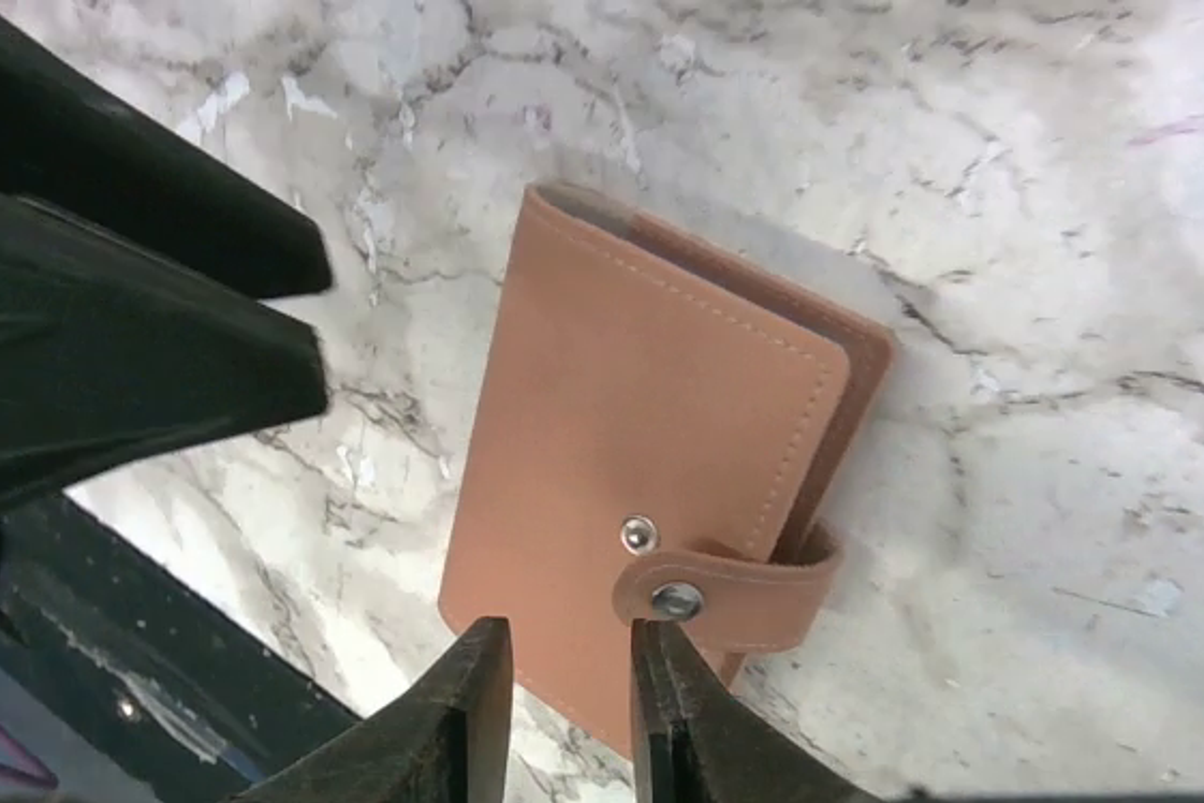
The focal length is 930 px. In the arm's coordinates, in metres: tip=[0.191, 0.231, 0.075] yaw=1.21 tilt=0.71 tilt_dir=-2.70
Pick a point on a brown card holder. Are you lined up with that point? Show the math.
Brown card holder: at (681, 376)
Where the gripper would land if lowered straight down: (662, 565)
Offset right in the image ≈ -0.004 m
Offset up in the image ≈ 0.031 m
Image right, in the arm's axes = (cos(yaw), sin(yaw)) = (cos(1.21), sin(1.21)) = (0.353, 0.936)
Image up, in the arm's axes = (-sin(yaw), cos(yaw)) = (-0.936, 0.353)
Move = offset right * image right + offset up * image up = -0.004 * (0.353, 0.936) + 0.031 * (-0.936, 0.353) = (-0.030, 0.007) m
Target = tip + move = (0.191, 0.231) + (-0.030, 0.007) = (0.161, 0.238) m
Distance to move = sqrt((-0.030)^2 + 0.007^2) = 0.031 m
Lined up (within 0.02 m)? 0.031 >= 0.02, so no
